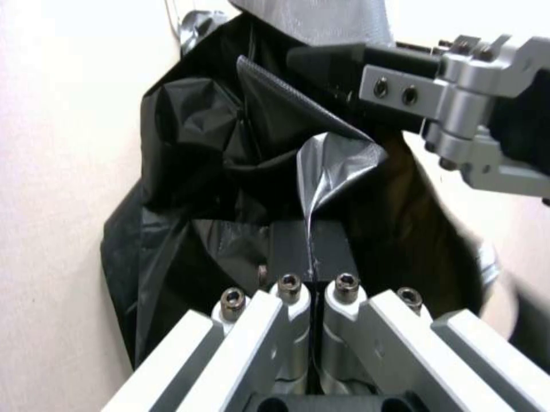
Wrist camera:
**Question:** the camera and point (73, 241) less than 10 cm apart?
**Answer:** Nope.

**Question:** Point (509, 241) — depth in cm?
**Answer:** 64.8 cm.

**Question:** Is point (18, 238) more remote from the camera than point (110, 140)?
**Answer:** Nope.

**Question:** Estimate depth: point (66, 31). (Unit: cm)
**Answer:** 26.3 cm.

